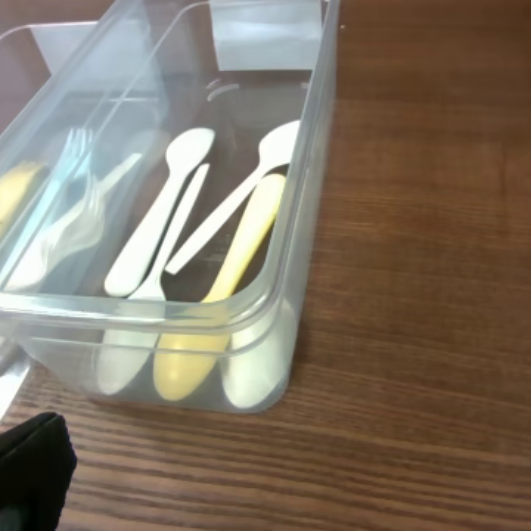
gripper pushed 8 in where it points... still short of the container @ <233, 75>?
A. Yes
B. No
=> A
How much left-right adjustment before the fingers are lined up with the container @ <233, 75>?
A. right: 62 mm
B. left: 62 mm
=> B
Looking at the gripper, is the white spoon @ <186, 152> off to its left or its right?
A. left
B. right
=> A
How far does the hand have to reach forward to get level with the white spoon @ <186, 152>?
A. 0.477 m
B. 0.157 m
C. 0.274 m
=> C
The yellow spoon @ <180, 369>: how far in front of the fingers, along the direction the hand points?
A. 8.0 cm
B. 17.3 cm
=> A
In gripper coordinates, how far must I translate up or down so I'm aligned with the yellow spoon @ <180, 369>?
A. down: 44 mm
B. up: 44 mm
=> A
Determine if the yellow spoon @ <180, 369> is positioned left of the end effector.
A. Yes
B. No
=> A
